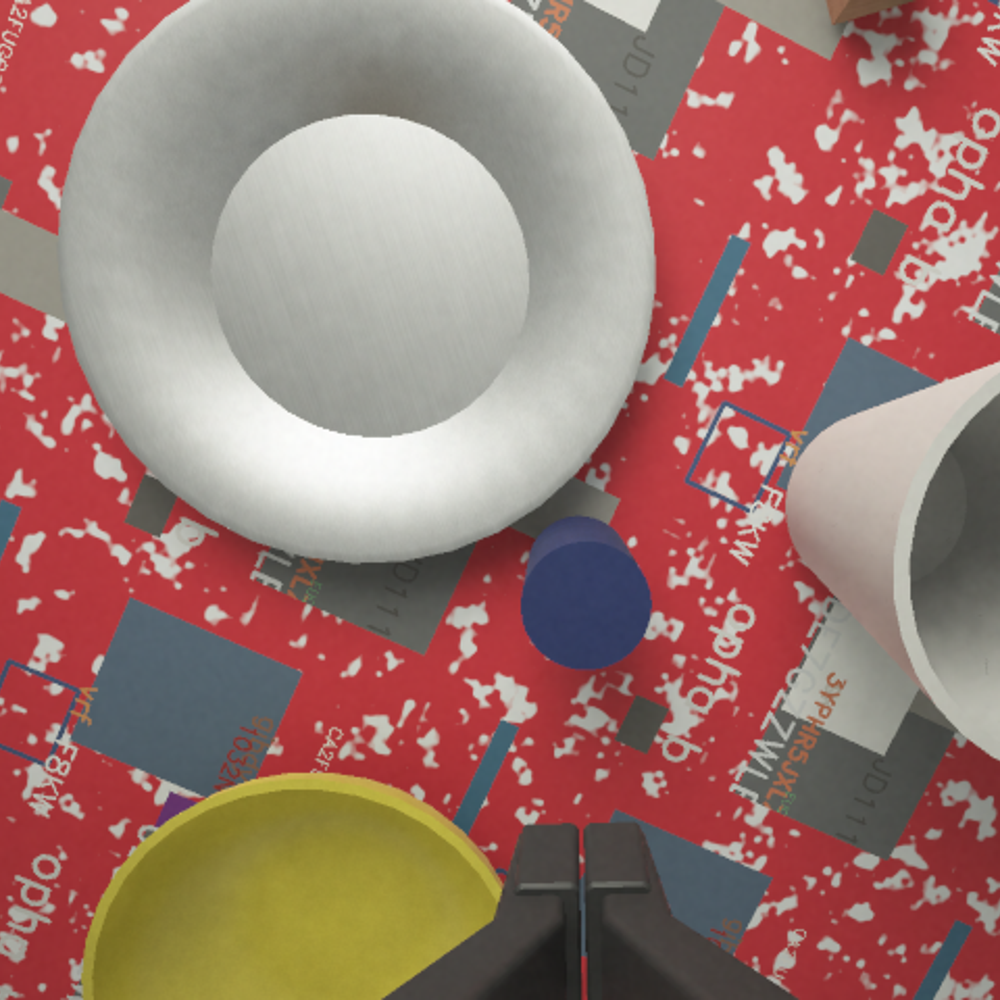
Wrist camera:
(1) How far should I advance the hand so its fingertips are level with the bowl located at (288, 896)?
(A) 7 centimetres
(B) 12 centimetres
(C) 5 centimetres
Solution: (B)
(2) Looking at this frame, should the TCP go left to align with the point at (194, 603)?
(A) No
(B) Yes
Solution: (B)
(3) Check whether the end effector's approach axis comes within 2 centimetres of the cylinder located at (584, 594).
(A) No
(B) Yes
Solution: (A)
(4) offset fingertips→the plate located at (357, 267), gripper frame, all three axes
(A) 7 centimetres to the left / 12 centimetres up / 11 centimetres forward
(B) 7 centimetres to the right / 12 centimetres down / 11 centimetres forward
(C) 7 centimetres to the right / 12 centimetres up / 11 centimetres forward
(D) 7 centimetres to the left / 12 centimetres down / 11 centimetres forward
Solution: (A)
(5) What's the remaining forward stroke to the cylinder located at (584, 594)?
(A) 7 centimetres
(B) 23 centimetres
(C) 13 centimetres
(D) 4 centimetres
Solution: (A)
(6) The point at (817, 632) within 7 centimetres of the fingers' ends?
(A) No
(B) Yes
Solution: (A)
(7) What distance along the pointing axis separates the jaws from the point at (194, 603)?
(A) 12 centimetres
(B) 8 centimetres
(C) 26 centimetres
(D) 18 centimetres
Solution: (A)
